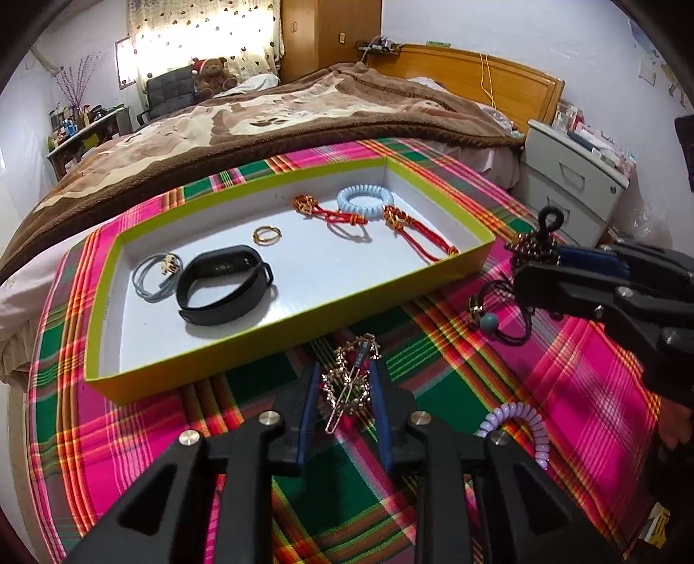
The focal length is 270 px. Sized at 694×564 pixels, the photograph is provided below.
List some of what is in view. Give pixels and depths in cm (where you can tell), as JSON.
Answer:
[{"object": "pale blue coil tie", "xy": [365, 198]}, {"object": "brown blanket", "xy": [304, 113], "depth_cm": 78.4}, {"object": "teal bead", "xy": [490, 321], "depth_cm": 14.8}, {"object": "lilac coil tie", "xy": [525, 423]}, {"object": "white nightstand", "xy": [573, 174]}, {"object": "clip", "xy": [347, 386], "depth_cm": 12.8}]

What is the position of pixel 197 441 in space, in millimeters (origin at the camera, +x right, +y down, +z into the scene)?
(-43, 43, 62)

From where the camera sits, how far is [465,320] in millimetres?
161

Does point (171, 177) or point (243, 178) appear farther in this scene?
point (171, 177)

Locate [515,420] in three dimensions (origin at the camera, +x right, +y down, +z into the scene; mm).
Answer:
(98, 70, 117)

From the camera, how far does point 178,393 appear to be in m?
0.124

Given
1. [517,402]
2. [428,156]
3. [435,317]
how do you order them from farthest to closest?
1. [428,156]
2. [435,317]
3. [517,402]

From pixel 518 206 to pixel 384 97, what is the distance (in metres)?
1.083

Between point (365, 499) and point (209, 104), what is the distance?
179.6cm

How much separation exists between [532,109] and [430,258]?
4.123 feet

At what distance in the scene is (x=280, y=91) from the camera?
47.66 inches

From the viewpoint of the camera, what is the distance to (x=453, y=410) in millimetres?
125

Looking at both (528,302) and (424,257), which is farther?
(424,257)

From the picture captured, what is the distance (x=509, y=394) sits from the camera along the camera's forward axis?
0.127 metres

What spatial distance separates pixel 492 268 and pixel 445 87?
59.50 inches

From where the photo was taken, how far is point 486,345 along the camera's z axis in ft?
0.487

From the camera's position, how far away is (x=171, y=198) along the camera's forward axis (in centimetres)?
25.9

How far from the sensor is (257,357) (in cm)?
13.6
